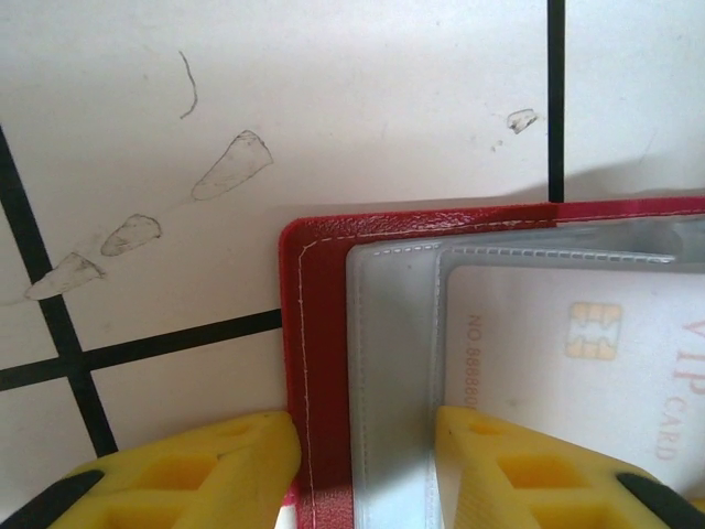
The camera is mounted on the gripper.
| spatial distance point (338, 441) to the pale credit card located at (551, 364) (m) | 0.046 |
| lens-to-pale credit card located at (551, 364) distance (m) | 0.085 |
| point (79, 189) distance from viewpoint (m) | 0.071 |
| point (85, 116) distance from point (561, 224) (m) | 0.091 |
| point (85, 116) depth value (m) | 0.068 |
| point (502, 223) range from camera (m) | 0.089 |
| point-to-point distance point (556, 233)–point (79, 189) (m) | 0.089 |
